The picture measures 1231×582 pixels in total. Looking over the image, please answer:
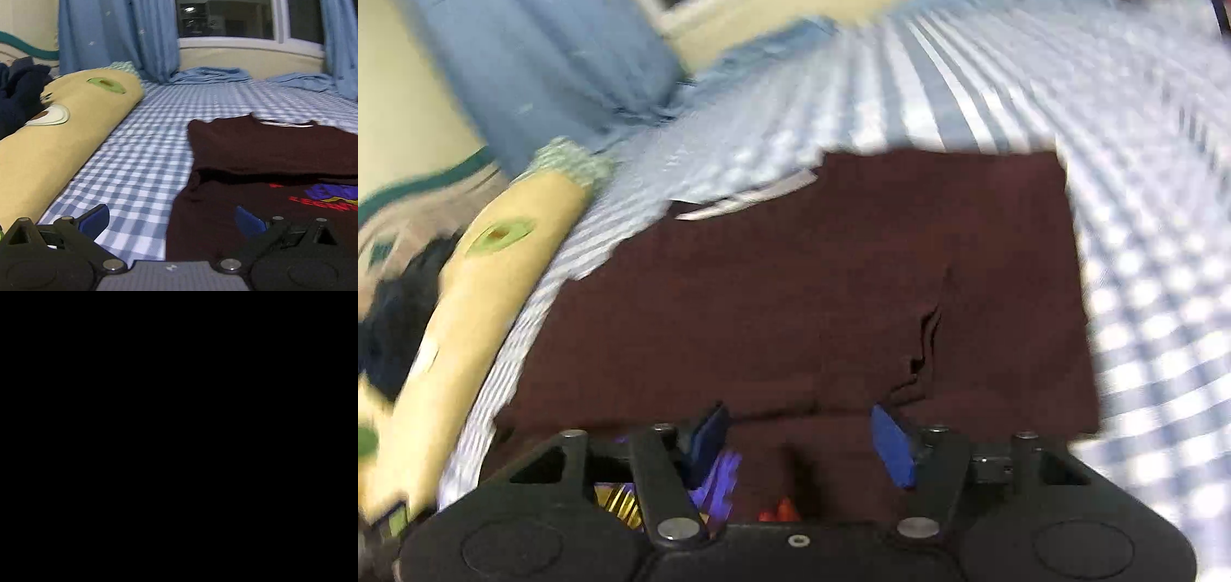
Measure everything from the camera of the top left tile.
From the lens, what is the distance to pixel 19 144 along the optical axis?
0.285 m

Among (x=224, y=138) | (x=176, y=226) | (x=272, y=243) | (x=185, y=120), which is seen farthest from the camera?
(x=185, y=120)

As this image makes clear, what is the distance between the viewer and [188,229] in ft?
0.681

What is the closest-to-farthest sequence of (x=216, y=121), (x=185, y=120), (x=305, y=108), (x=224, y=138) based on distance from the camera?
1. (x=224, y=138)
2. (x=216, y=121)
3. (x=185, y=120)
4. (x=305, y=108)

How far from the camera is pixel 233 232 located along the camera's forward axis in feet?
0.633

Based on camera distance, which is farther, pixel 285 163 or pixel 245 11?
pixel 245 11

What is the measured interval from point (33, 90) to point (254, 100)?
76.1 cm

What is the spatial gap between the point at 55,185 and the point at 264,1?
1723mm

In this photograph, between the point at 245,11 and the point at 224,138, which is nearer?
the point at 224,138

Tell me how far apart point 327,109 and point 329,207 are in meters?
0.675

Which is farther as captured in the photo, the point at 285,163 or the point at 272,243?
the point at 285,163

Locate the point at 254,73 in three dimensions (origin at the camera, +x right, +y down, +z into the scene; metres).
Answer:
(0.544, -0.521, 1.315)

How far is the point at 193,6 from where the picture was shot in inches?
49.89

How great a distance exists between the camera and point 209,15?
4.213 ft

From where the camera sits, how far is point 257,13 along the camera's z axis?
1.215m

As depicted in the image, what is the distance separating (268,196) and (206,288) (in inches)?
8.79

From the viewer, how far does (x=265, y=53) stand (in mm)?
1239

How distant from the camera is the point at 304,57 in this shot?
117.7 cm

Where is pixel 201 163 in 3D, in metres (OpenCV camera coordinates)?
(0.036, 0.028, 0.310)

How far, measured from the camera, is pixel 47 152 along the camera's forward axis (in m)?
0.316

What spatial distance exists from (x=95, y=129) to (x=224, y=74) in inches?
39.79

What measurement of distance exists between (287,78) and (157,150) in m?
1.188

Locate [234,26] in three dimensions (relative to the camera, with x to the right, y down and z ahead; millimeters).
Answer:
(429, -912, 1296)
